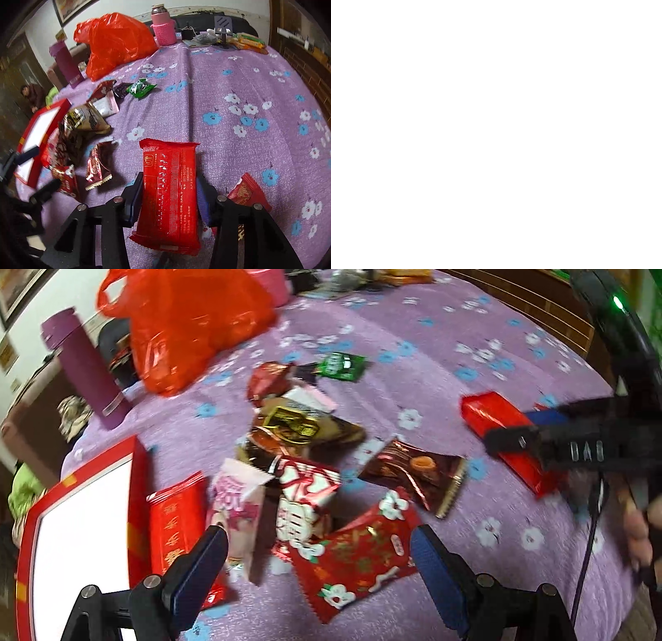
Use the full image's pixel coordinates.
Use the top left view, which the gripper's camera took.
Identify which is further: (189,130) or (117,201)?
(189,130)

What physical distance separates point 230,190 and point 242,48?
43.3 cm

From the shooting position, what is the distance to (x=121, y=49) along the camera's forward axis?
29.0 centimetres

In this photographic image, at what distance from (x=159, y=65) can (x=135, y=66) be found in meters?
0.076

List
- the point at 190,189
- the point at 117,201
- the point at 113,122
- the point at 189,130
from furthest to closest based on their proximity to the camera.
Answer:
the point at 113,122
the point at 189,130
the point at 190,189
the point at 117,201

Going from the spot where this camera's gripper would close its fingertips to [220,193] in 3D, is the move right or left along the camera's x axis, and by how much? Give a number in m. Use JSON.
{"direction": "right", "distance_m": 0.049}

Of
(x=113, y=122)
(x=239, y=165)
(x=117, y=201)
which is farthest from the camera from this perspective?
(x=113, y=122)

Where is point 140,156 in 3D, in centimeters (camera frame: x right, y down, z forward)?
(-3.4, 1.7, 14.9)

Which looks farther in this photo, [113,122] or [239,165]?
[113,122]

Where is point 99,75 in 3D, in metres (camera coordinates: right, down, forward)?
(-0.217, -0.208, 0.314)

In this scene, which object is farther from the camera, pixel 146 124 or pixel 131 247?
pixel 146 124

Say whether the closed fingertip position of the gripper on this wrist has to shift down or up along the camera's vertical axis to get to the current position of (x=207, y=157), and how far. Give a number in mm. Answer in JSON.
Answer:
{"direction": "up", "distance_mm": 20}

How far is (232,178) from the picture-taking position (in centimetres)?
11.4

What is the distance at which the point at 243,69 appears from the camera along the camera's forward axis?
0.700 feet

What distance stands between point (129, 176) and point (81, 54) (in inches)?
67.27

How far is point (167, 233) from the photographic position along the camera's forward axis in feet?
0.265

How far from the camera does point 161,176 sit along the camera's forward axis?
0.105 m

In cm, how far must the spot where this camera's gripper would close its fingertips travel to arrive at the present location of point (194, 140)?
5.1

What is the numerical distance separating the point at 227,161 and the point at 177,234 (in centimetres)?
8.7

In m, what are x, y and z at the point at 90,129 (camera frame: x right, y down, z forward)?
(-0.117, -0.018, 0.164)

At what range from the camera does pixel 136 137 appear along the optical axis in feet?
0.543

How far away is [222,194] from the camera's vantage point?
108mm

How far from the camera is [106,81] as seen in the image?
0.213 metres

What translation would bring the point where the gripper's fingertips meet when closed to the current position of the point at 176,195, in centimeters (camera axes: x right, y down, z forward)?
(0.5, 0.7, -3.3)

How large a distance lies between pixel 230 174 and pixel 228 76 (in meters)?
0.190

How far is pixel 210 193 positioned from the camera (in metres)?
0.083

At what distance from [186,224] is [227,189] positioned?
0.178 feet
